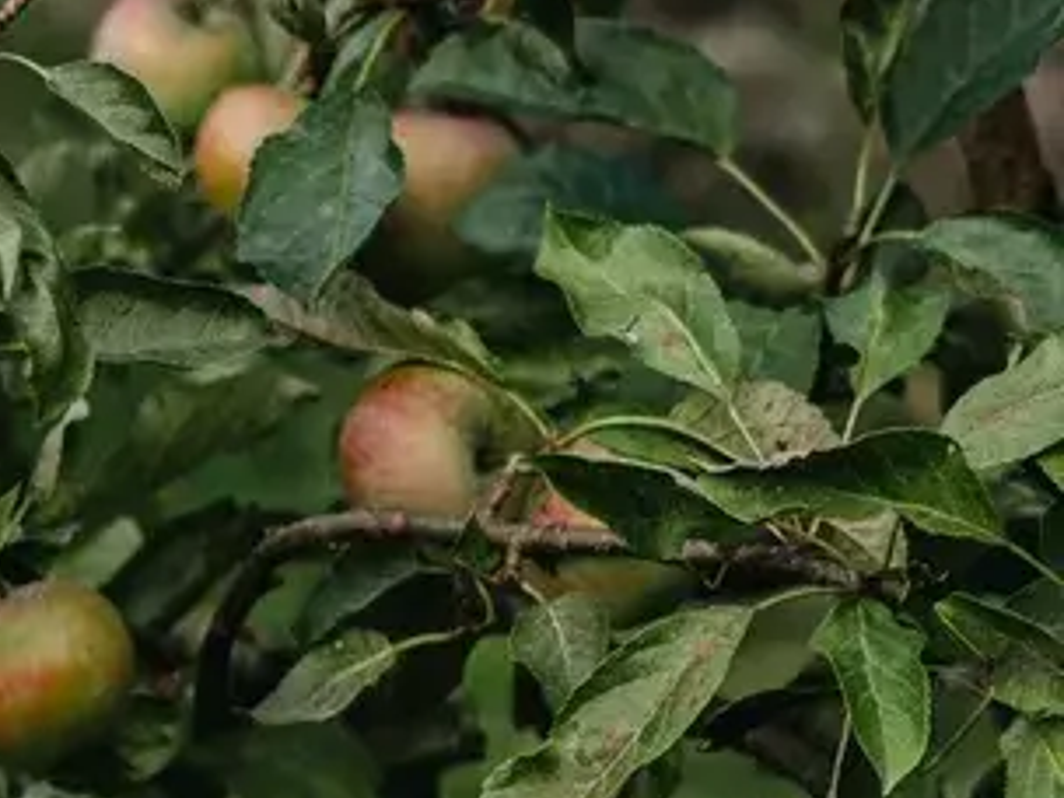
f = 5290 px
Query: Estimate depth: the tree branch at <460, 533>. (in cm) Round it.
Result: 154 centimetres
